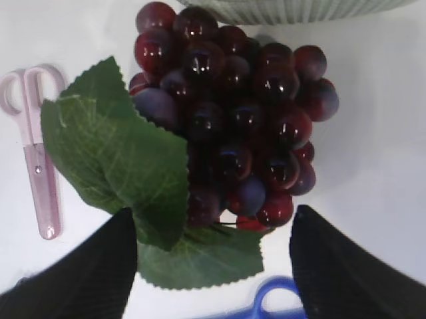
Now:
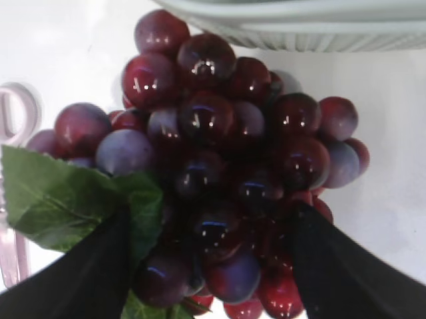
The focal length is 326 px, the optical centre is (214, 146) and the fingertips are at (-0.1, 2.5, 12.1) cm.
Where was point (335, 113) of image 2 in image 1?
[308, 59]
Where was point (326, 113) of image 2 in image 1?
[302, 60]
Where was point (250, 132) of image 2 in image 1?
[240, 76]
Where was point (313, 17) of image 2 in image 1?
out of view
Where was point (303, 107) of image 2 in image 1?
[279, 53]
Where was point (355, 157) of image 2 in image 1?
[330, 95]
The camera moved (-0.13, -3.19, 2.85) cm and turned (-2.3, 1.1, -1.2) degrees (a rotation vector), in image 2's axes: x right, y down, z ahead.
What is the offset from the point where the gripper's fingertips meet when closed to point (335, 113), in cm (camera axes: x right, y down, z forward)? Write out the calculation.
Match in image 1: (308, 59)
Lens distortion: small
Corrected for the turn = (308, 59) rotated by (2.3, -1.1, 1.2) degrees = (304, 47)
Parallax in y = 47 - 113 = -66 px
Pixels from centre = 47 - 146 = -99 px
Depth = (focal length * move down - pixels from centre * move ahead) / parallax = (326 * (-3.19) - (-99) * 2.85) / (-66) = (-1039.94 - (-282.15)) / (-66) = -757.79 / (-66) = 11.5 cm
Right of the camera = (x - centre x) * depth / focal length = (335 - 214) * 11.5 / 326 = 4.3 cm
Down from the camera = (y - centre y) * depth / focal length = (113 - 146) * 11.5 / 326 = -1.2 cm
From the fingertips = (right, down, depth) - fingertips = (4.3, -1.2, 11.5) - (-0.1, 2.5, 12.1) = (4.4, -3.7, -0.6) cm
Would the fingertips close on that exact spot? no
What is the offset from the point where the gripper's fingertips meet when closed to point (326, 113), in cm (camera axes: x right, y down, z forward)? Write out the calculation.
Match in image 1: (302, 60)
Lens distortion: small
Corrected for the turn = (302, 60) rotated by (2.3, -1.1, 1.2) degrees = (298, 48)
Parallax in y = 48 - 113 = -65 px
Pixels from centre = 48 - 146 = -98 px
Depth = (focal length * move down - pixels from centre * move ahead) / parallax = (326 * (-3.19) - (-98) * 2.85) / (-65) = (-1039.94 - (-279.3)) / (-65) = -760.64 / (-65) = 11.7 cm
Right of the camera = (x - centre x) * depth / focal length = (326 - 214) * 11.7 / 326 = 4.0 cm
Down from the camera = (y - centre y) * depth / focal length = (113 - 146) * 11.7 / 326 = -1.2 cm
From the fingertips = (right, down, depth) - fingertips = (4.0, -1.2, 11.7) - (-0.1, 2.5, 12.1) = (4.1, -3.7, -0.4) cm
Would the fingertips close on that exact spot? no
